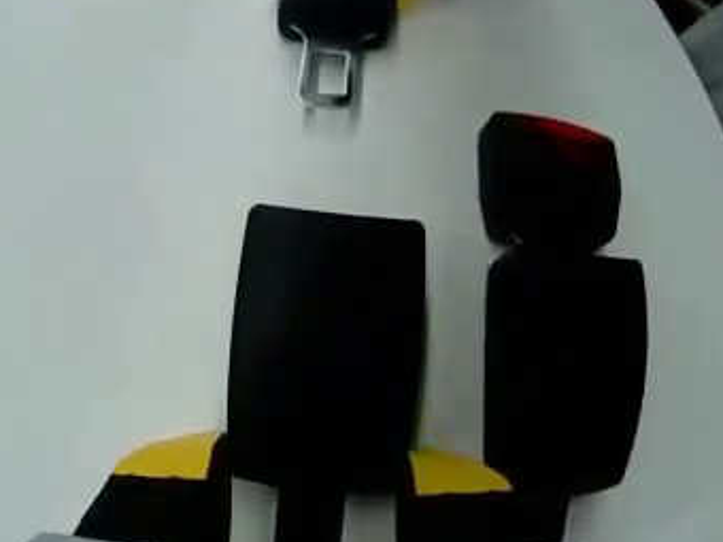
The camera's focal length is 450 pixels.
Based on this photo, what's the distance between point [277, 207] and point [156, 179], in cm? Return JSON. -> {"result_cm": 6.2}
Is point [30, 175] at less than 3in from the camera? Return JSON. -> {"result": false}
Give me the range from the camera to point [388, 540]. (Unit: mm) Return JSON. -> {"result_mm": 125}
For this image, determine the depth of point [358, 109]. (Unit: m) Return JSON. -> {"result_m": 0.169}
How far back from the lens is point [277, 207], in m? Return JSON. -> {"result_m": 0.118}
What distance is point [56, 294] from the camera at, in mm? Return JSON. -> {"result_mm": 130}
